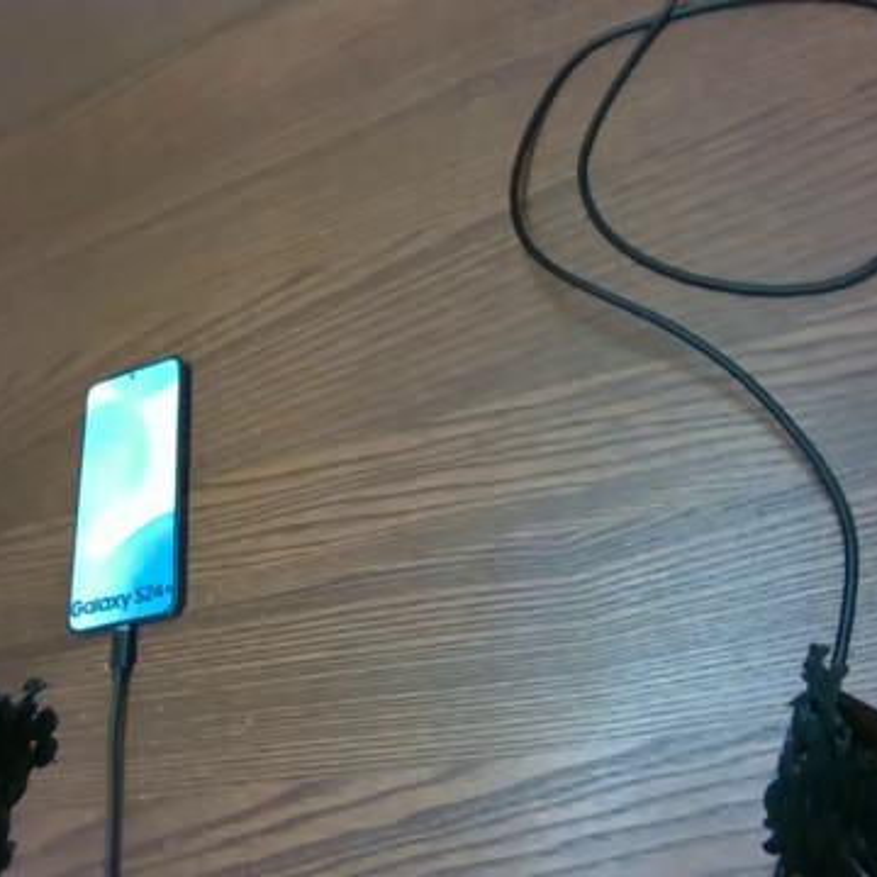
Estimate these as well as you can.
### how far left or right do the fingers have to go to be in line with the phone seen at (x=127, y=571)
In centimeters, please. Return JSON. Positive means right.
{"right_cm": -15.7}

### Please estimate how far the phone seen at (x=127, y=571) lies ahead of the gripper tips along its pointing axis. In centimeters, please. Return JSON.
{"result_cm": 29.1}

